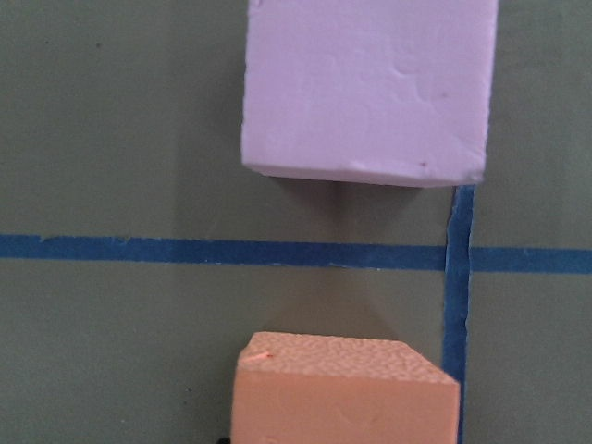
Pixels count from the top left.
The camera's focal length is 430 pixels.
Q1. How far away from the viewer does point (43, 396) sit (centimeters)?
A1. Looks like 17.8 cm.

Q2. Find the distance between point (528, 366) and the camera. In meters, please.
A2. 0.171 m.

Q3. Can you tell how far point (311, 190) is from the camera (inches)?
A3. It's about 6.7 in away.

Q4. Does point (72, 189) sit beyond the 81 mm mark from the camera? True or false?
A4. true

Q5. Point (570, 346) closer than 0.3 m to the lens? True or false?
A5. true

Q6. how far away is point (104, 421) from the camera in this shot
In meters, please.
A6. Close to 0.178 m.

